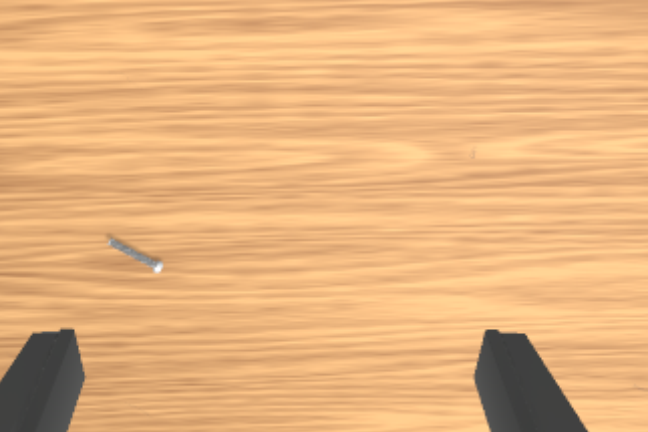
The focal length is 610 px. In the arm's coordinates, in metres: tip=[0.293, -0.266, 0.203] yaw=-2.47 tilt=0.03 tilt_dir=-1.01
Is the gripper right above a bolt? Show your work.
Bolt: pixel (137, 256)
Going straight down, the gripper lands at: (282, 76)
Error right in the picture ≈ -0.056 m
Error up in the picture ≈ -0.077 m
Picture right, in the arm's axes = (cos(yaw), sin(yaw)) = (cos(-2.47), sin(-2.47)) = (-0.783, -0.622)
Picture up, in the arm's axes = (-sin(yaw), cos(yaw)) = (0.622, -0.783)
Move = error right * picture right + error up * picture up = -0.056 * (-0.783, -0.622) + (-0.077) * (0.622, -0.783) = (-0.004, 0.095) m
Goal = tip + move = (0.293, -0.266) + (-0.004, 0.095) = (0.289, -0.171) m
Length of the move = sqrt((-0.004)^2 + 0.095^2) = 0.095 m
Lined up (within 0.02 m)? 0.095 >= 0.02, so no
